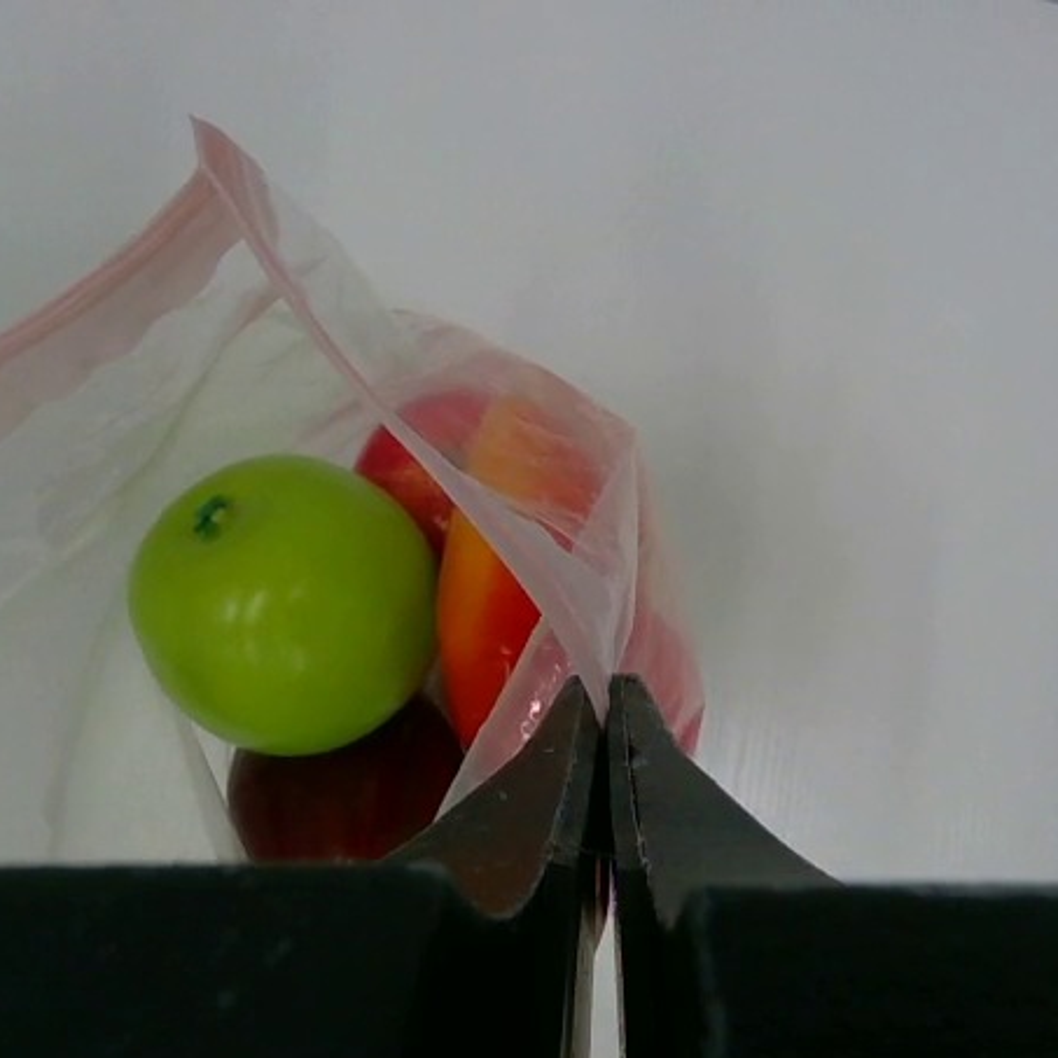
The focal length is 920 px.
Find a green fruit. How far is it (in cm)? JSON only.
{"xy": [283, 582], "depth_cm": 21.9}
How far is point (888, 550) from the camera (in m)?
0.456
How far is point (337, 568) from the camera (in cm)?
22.5
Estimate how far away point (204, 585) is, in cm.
21.8
